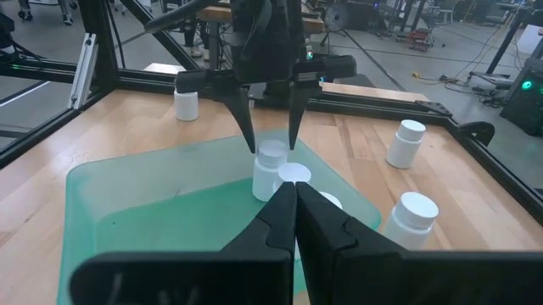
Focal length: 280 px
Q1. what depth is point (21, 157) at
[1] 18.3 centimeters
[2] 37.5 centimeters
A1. 2

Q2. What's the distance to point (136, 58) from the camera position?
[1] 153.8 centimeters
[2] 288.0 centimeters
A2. 2

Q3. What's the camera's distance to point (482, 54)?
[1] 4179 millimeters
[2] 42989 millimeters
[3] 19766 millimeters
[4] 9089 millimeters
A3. 1

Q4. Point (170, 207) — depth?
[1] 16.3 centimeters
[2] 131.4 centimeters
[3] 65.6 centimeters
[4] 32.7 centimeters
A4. 4

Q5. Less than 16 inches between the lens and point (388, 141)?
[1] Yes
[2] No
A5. 2

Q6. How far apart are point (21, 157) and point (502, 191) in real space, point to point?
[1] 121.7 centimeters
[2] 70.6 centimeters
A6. 2

